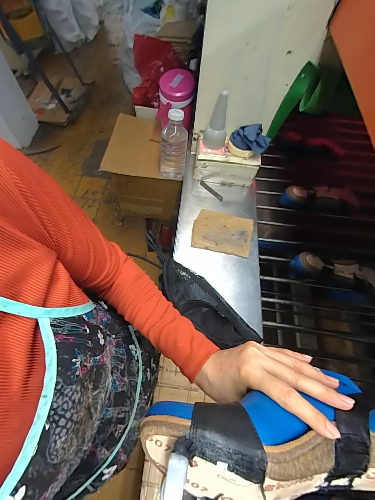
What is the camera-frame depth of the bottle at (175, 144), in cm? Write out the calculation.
Opposite edges: (176, 108), (171, 180)
True size parallel to the image plane ~ 24.8 cm
Size in pixels = sqrt((176 - 171)**2 + (180 - 108)**2) = 72 px
Focal length ~ 230 px
Depth = focal length * true size / size in pixels = 230 * 24.8 / 72 = 79.2 cm
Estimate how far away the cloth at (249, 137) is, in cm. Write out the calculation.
Opposite edges: (229, 139), (270, 139)
True size parallel to the image plane ~ 11.9 cm
Size in pixels = 270 - 229 = 41 px
Depth = focal length * true size / size in pixels = 230 * 11.9 / 41 = 66.8 cm
